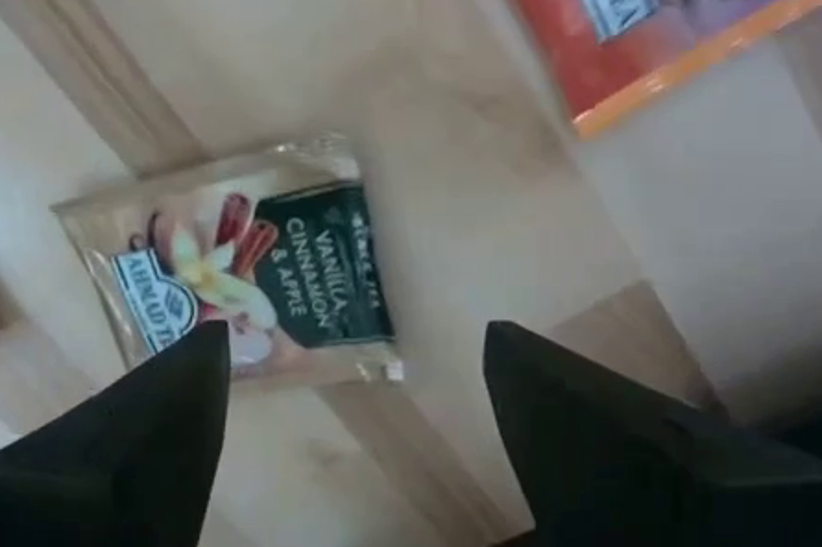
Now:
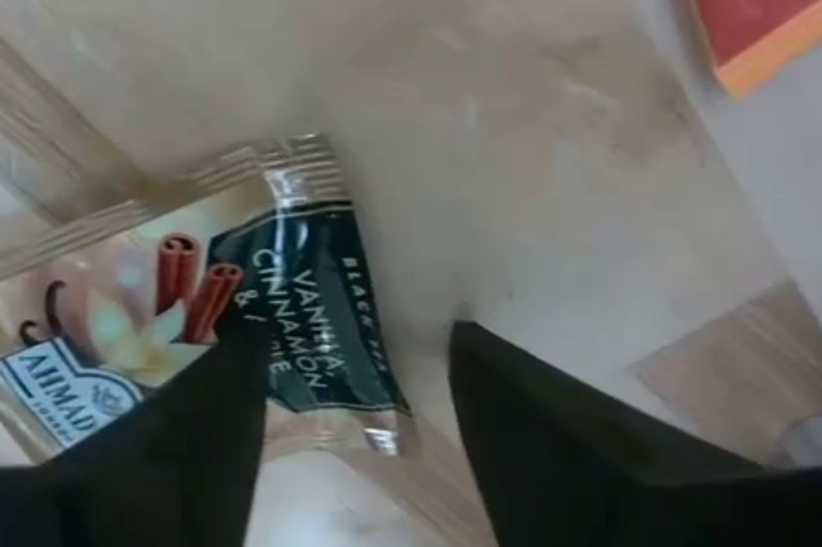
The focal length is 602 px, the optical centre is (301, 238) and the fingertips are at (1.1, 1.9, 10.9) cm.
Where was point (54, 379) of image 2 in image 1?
[144, 279]
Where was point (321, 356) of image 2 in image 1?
[331, 298]
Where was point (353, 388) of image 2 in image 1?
[353, 327]
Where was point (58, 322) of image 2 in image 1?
[153, 238]
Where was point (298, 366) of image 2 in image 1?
[312, 309]
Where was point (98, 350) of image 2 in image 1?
[174, 264]
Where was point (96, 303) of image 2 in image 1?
[179, 231]
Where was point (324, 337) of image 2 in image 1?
[334, 283]
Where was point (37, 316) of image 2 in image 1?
[142, 232]
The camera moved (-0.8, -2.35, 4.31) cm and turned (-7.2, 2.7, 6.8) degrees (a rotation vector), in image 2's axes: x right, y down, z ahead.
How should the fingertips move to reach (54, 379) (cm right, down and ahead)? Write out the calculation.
Match in image 1: (144, 279)
Lens distortion: small
Corrected for the turn = (144, 279) rotated by (7.2, -2.7, -6.8) degrees = (115, 224)
Shift in y = 224 - 379 = -155 px
Pixels from centre = 224 - 238 = -14 px
Depth = (focal length × move down - pixels from centre × move ahead) / shift = (602 × (-2.35) - (-14) × 4.31) / (-155) = (-1414.7 - (-60.34)) / (-155) = -1354.36 / (-155) = 8.7 cm
Right of the camera = (x - centre x) × depth / focal length = (54 - 301) × 8.7 / 602 = -3.6 cm
Down from the camera = (y - centre y) × depth / focal length = (379 - 238) × 8.7 / 602 = 2.0 cm
Offset = (right, down, depth) - fingertips = (-3.6, 2.0, 8.7) - (1.1, 1.9, 10.9) = (-4.7, 0.1, -2.2) cm
Between the fingers? maybe
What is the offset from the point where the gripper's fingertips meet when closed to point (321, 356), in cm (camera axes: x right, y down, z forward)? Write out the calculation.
Match in image 1: (331, 298)
Lens distortion: small
Corrected for the turn = (331, 298) rotated by (7.2, -2.7, -6.8) degrees = (305, 220)
Shift in y = 220 - 356 = -136 px
Pixels from centre = 220 - 238 = -18 px
Depth = (focal length × move down - pixels from centre × move ahead) / shift = (602 × (-2.35) - (-18) × 4.31) / (-136) = (-1414.7 - (-77.58)) / (-136) = -1337.12 / (-136) = 9.8 cm
Right of the camera = (x - centre x) × depth / focal length = (321 - 301) × 9.8 / 602 = 0.3 cm
Down from the camera = (y - centre y) × depth / focal length = (356 - 238) × 9.8 / 602 = 1.9 cm
Offset = (right, down, depth) - fingertips = (0.3, 1.9, 9.8) - (1.1, 1.9, 10.9) = (-0.8, 0.0, -1.1) cm
Between the fingers? yes
